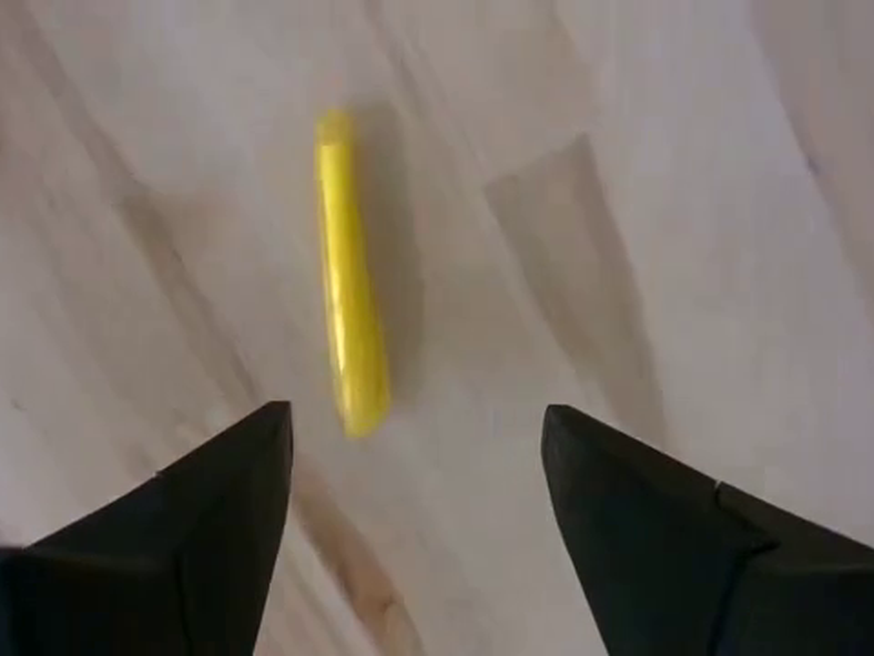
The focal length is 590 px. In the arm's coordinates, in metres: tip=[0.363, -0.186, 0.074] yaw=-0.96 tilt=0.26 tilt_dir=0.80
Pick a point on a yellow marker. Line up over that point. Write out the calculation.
Yellow marker: pixel (348, 274)
Where the gripper would land: (422, 375)
Offset right in the picture ≈ -0.021 m
Offset up in the picture ≈ 0.031 m
Picture right, in the arm's axes = (cos(yaw), sin(yaw)) = (cos(-0.96), sin(-0.96)) = (0.574, -0.819)
Picture up, in the arm's axes = (-sin(yaw), cos(yaw)) = (0.819, 0.574)
Move = offset right × picture right + offset up × picture up = -0.021 × (0.574, -0.819) + 0.031 × (0.819, 0.574) = (0.013, 0.035) m
Goal = tip + move = (0.363, -0.186) + (0.013, 0.035) = (0.376, -0.151) m
Distance to move = √(0.013² + 0.035²) = 0.037 m
Lined up before moving (within 0.02 m)? 0.037 ≥ 0.02, so no
